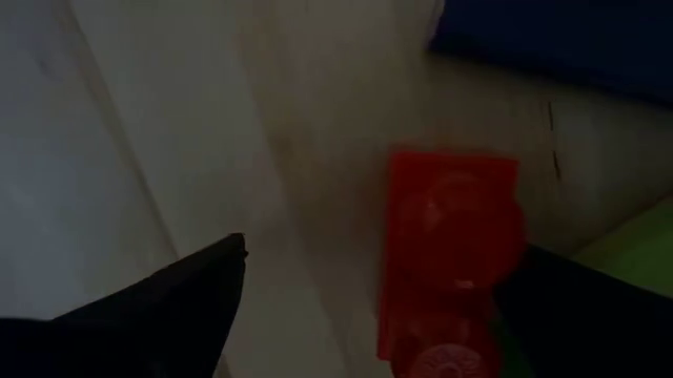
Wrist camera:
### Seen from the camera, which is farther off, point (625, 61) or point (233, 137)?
point (233, 137)

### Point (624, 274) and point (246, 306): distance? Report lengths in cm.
approx. 11.8 cm

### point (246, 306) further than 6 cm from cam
yes

